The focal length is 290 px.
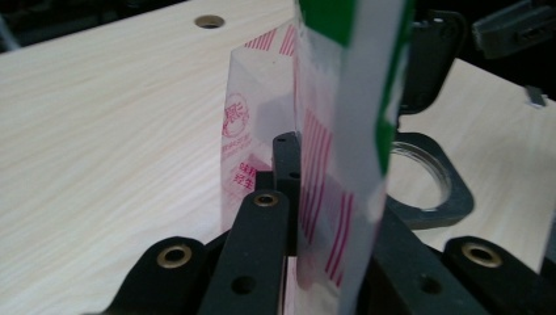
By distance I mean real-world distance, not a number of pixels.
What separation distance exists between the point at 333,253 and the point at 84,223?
245 mm

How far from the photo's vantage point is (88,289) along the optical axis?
8.05 inches

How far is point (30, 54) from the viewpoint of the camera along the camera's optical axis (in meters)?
0.368

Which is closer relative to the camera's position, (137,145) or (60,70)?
(137,145)

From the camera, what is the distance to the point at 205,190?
26.6 centimetres

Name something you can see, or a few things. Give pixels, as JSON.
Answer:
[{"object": "pouch", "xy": [315, 150]}]

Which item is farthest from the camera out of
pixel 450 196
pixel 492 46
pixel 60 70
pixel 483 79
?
pixel 483 79

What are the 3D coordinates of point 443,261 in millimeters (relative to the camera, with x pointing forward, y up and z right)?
(61, -23, 36)

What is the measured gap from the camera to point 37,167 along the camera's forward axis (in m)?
0.263

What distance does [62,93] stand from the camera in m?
0.327

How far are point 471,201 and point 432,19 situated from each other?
121 mm

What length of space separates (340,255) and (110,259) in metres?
0.221

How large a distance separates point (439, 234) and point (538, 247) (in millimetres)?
94

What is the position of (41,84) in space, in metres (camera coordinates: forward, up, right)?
(0.333, 0.086, -0.279)

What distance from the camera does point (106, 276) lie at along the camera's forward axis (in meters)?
0.211

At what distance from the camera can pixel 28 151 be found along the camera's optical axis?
0.273 m

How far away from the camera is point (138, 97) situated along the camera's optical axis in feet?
1.104
